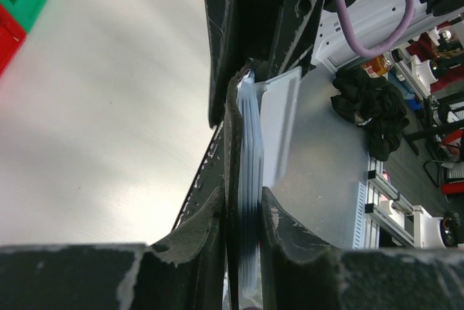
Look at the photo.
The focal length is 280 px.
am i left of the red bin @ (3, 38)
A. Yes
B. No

B

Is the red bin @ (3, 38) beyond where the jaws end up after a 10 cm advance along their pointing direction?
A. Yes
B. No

A

